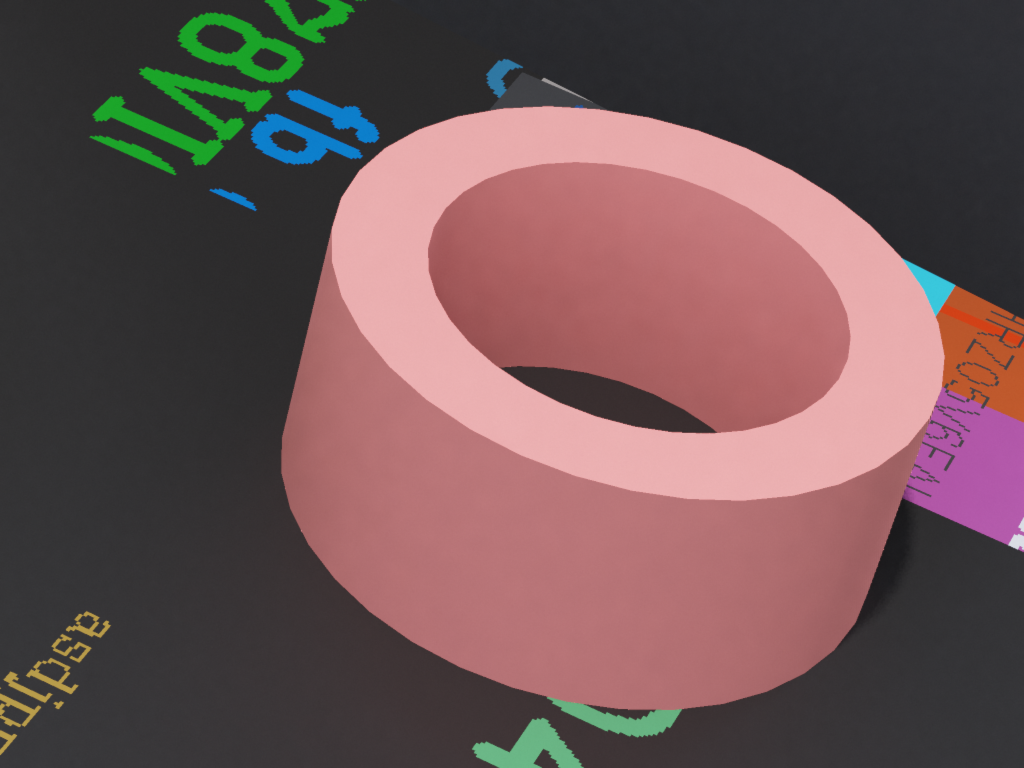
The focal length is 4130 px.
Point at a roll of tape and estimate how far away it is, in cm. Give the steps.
Location: (572, 499)
Endpoints: (314, 303), (895, 513)
Span in the image = sqrt((895 - 314)^2 + (513 - 303)^2) = 618 px
Actual span ≈ 10.7 cm
Depth = focal length * actual span / span in the image = 4130 * 10.7 / 618 = 71.5 cm
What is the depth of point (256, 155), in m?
0.812
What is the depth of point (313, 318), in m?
0.724
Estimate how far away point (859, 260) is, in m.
0.744
